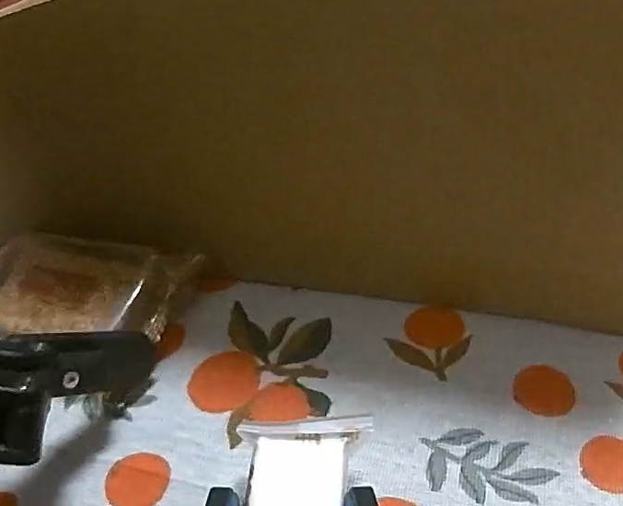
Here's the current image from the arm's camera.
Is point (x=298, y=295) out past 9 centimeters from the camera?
yes
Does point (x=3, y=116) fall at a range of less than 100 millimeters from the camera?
no
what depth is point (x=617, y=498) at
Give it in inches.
4.9 inches
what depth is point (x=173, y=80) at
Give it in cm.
17.1 centimeters
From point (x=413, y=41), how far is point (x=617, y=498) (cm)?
13.1 centimeters
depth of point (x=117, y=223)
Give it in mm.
221 millimeters
